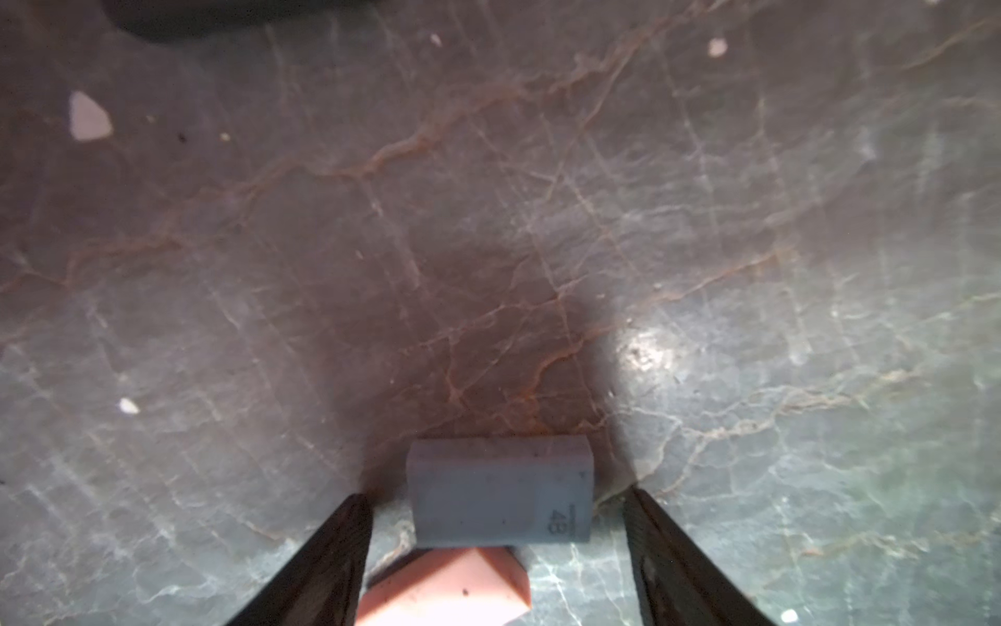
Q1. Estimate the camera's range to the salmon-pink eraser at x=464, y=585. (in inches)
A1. 3.6

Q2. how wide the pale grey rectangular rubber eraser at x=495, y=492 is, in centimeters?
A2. 2.5

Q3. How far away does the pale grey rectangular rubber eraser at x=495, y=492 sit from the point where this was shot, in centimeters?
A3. 8.4

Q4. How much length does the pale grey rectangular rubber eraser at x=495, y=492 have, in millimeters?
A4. 44

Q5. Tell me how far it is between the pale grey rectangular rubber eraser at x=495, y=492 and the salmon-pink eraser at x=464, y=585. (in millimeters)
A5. 30

